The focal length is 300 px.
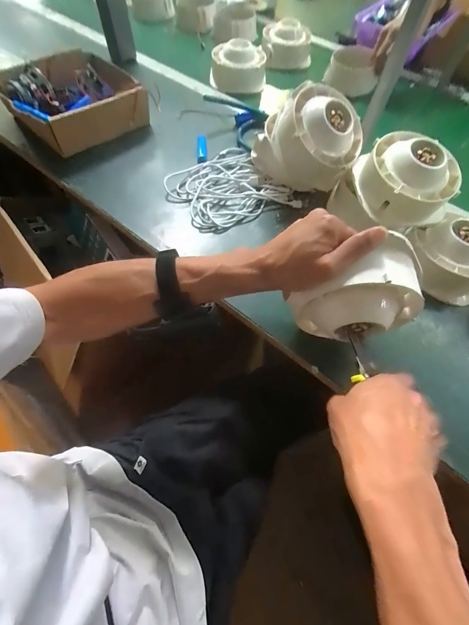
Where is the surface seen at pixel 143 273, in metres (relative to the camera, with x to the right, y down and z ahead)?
(-0.093, -0.040, 0.308)

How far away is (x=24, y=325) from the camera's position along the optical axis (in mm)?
263

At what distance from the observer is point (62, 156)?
0.625m

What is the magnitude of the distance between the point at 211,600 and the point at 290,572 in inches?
9.87

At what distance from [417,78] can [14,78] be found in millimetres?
917

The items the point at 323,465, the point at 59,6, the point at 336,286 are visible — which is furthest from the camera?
the point at 59,6

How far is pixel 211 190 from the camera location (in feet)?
1.747

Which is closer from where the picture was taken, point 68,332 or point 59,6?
point 68,332

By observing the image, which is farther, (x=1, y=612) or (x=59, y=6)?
(x=59, y=6)

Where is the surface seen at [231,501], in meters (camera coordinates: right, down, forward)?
(-0.004, 0.281, 0.446)

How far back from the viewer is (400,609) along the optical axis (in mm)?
143

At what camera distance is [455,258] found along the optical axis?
0.413m

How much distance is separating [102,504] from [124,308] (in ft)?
0.897

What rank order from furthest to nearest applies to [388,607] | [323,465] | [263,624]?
[323,465], [263,624], [388,607]

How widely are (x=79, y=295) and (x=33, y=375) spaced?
748mm

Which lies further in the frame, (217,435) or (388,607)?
(217,435)

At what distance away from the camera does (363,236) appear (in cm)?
27.1

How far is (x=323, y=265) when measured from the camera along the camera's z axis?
0.890ft

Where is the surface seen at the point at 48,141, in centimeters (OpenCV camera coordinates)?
(-38.2, -35.0, 61.5)

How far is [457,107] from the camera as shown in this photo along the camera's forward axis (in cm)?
79.4

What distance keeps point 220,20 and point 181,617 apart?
4.233 feet

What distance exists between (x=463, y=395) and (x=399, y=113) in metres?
0.794

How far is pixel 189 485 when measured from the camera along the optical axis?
437 millimetres
